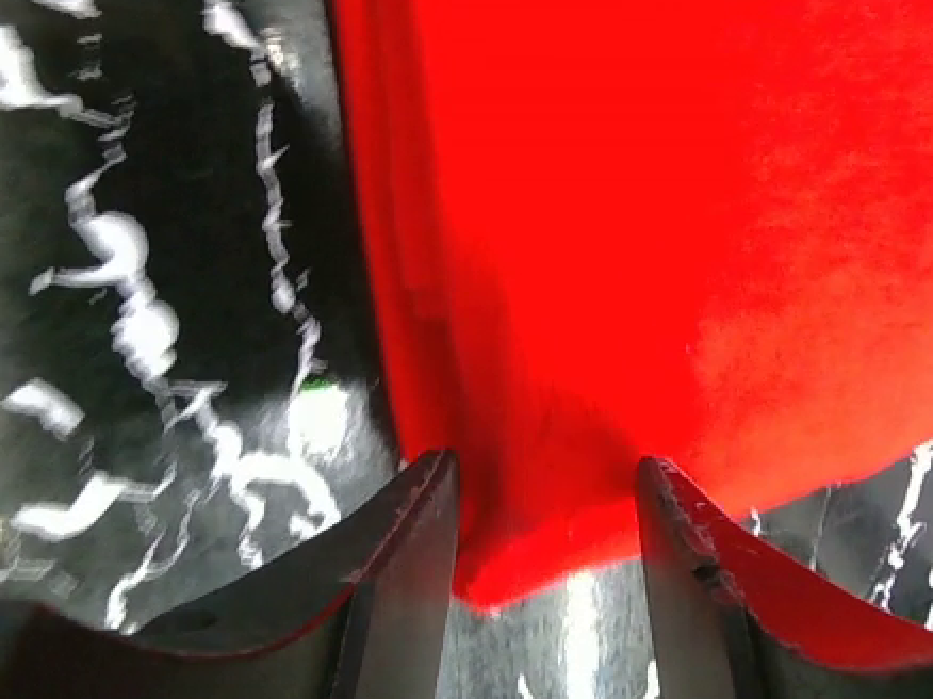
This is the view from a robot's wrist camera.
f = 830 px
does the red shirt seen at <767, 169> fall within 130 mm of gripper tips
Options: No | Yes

Yes

